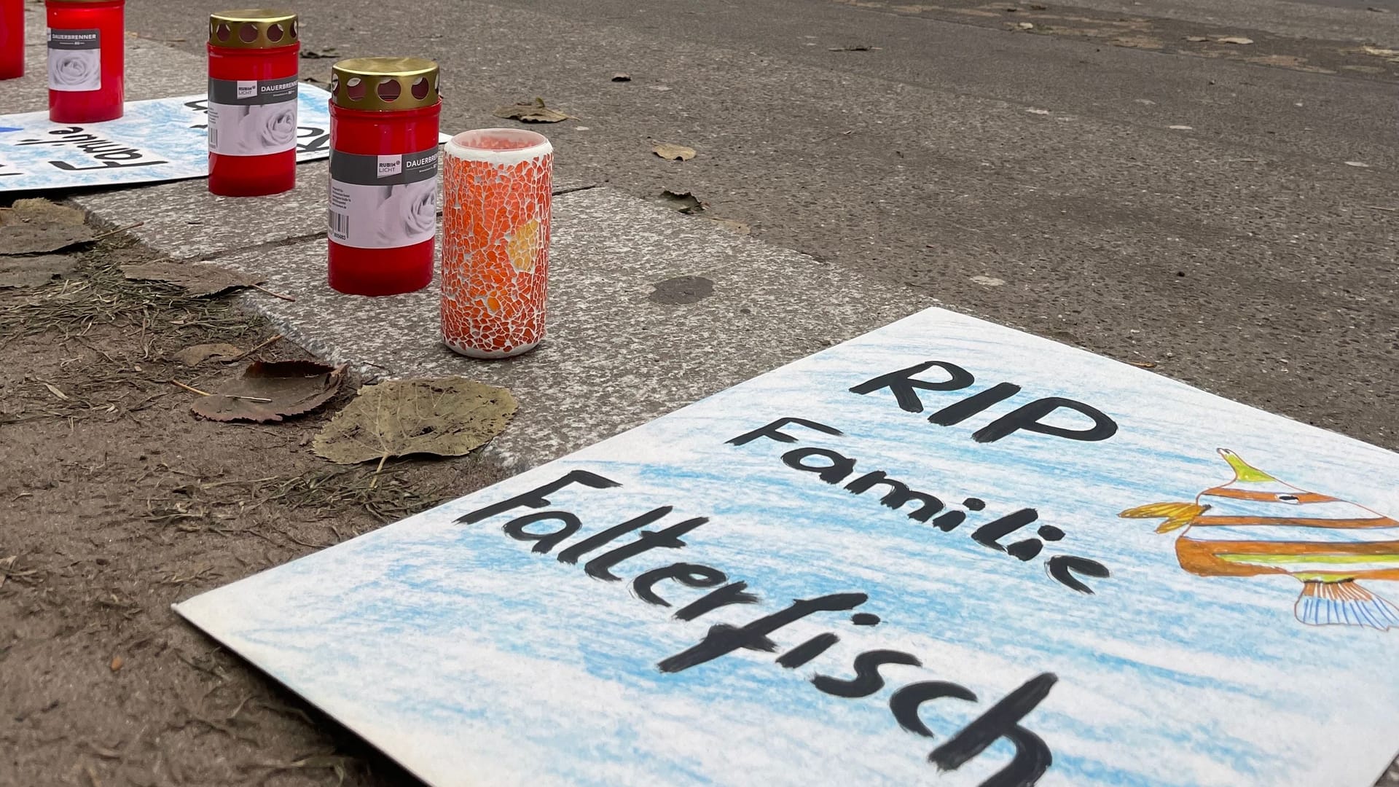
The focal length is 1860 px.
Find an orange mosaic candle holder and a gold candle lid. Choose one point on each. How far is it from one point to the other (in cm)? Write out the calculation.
Orange mosaic candle holder: pixel (495, 241), depth ≈ 107.3 cm
Gold candle lid: pixel (384, 83), depth ≈ 110.4 cm
Difference in the image plane ≈ 11.9 cm
Depth difference = 110.4 - 107.3 = 3.1 cm
Straight-line distance = √(difference in the image plane² + depth difference²) = √(11.9² + 3.1²) = 12.3 cm
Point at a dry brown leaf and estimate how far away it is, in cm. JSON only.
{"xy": [416, 420], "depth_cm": 104.2}
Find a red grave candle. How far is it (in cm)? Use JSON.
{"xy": [382, 175], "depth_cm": 112.6}
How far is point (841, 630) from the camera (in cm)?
88.2
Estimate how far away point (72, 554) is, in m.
0.917
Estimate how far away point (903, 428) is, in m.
1.059
